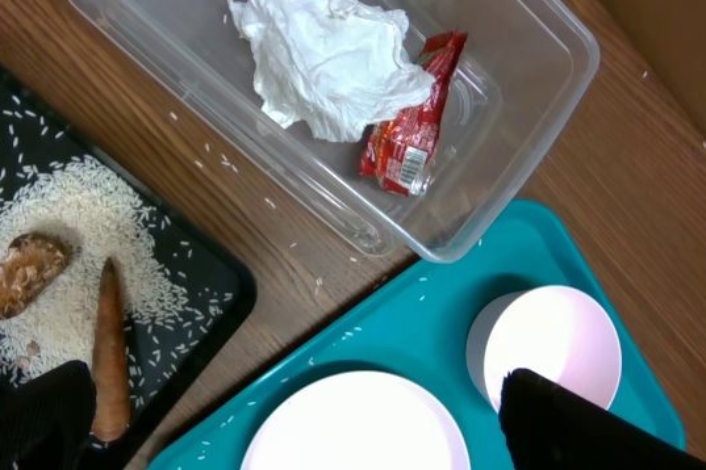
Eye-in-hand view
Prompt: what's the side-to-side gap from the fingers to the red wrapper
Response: Right by 7.7 cm

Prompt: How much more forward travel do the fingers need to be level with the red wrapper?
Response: Roughly 25.8 cm

